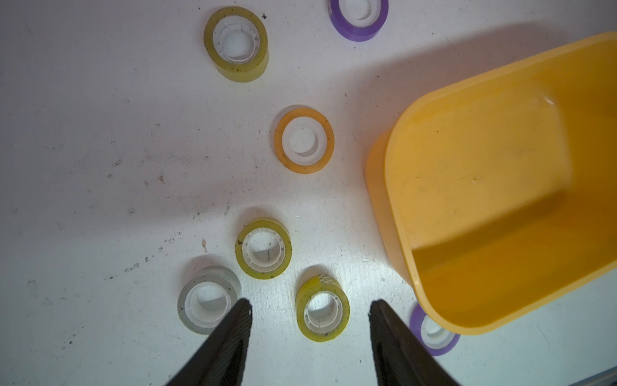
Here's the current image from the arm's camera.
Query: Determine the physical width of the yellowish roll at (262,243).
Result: Around 4.5 cm.
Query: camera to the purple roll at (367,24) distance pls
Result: Around 19.6 cm.
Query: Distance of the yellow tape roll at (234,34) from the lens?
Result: Around 18.4 cm.
